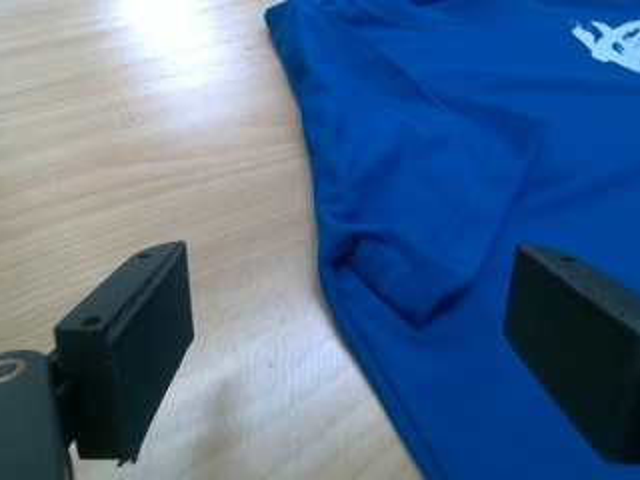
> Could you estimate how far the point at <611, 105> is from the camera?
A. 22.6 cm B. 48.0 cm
A. 22.6 cm
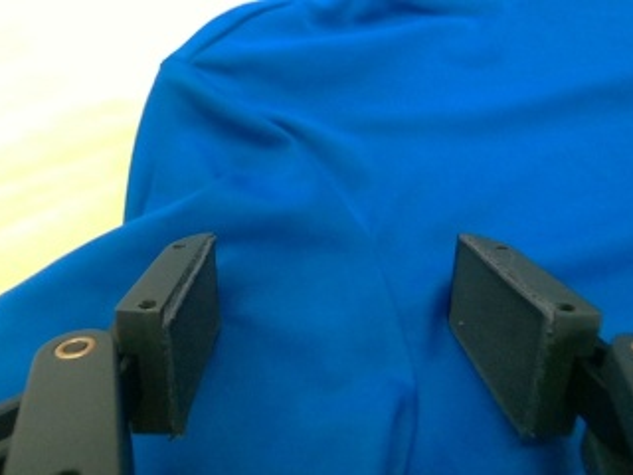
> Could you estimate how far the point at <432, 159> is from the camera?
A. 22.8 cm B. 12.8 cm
B. 12.8 cm
